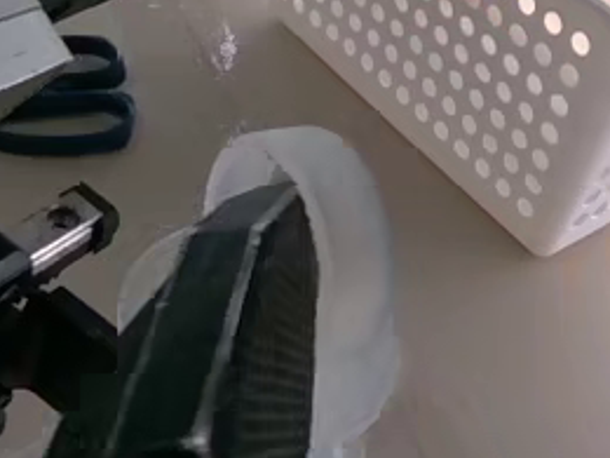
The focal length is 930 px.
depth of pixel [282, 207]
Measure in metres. 0.087 m
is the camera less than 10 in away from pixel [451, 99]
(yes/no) no
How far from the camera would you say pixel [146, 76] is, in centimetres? 49.8 cm
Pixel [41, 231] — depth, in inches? 7.6 in
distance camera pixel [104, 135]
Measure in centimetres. 44.2 cm
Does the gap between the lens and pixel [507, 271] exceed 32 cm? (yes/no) yes
